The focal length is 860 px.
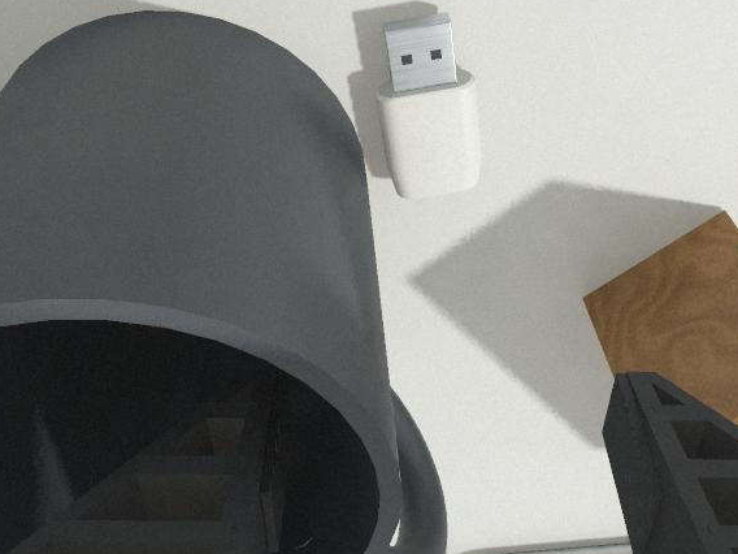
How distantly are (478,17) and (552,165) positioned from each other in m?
0.037

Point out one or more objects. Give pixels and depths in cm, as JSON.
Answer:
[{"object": "mug", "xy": [177, 233], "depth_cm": 10.3}, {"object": "block", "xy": [725, 341], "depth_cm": 16.7}, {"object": "USB stick", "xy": [428, 111], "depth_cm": 15.9}]

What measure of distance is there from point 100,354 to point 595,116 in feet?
0.371

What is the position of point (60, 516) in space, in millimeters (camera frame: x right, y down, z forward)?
(-40, 31, 110)

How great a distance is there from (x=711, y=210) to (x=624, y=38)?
0.159ft

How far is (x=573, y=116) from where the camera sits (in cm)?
17.1

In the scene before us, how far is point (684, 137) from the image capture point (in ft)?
0.576

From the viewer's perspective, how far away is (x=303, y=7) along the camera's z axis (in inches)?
6.04

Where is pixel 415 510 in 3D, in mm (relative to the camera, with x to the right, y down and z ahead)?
(9, 47, 172)

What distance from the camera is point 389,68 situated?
0.518 ft

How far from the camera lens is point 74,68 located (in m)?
0.137

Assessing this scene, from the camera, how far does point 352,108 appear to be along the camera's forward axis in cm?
16.7

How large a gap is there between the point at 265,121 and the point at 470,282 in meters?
0.079

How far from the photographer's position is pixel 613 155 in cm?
17.7

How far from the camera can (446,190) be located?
0.560 ft
